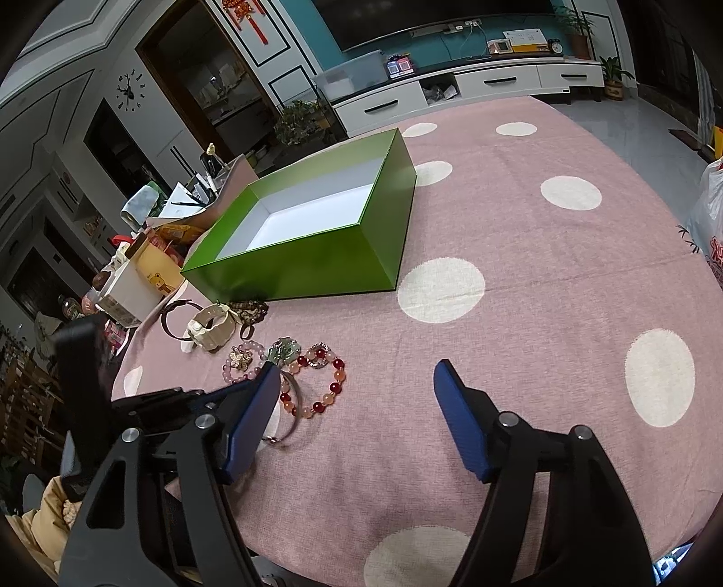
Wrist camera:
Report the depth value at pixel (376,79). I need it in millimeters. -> 1422 mm.
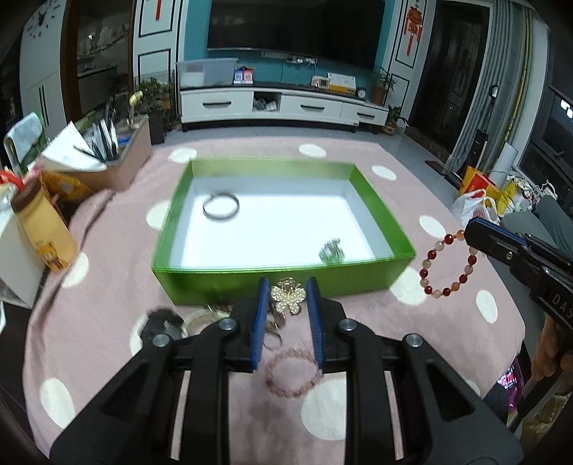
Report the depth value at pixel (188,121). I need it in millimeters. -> 1548 mm.
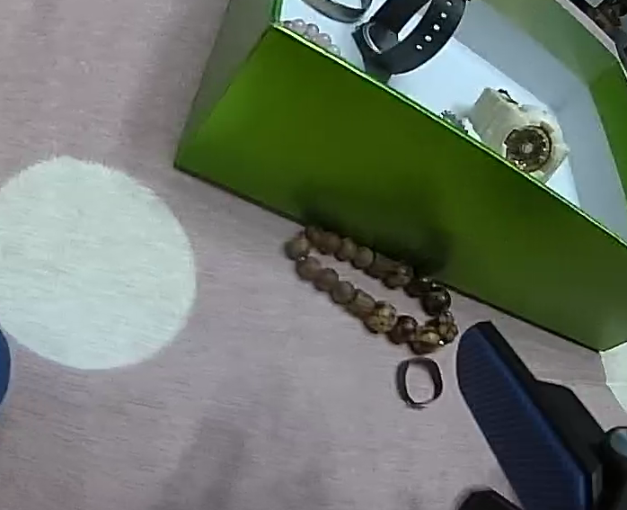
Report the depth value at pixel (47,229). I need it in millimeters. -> 155 mm.
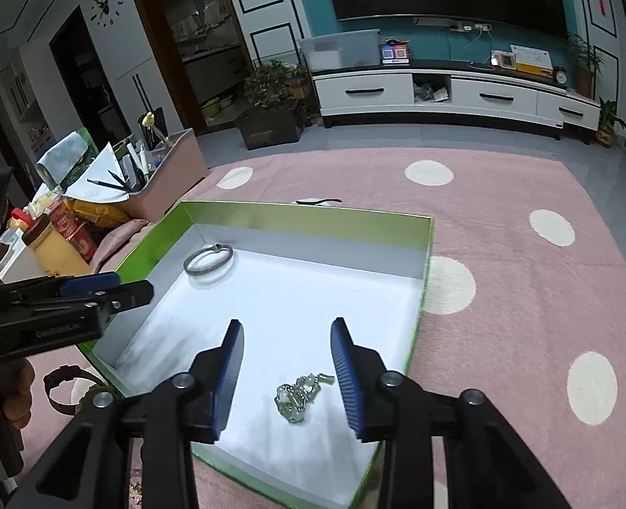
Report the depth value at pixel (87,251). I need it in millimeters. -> 407 mm.
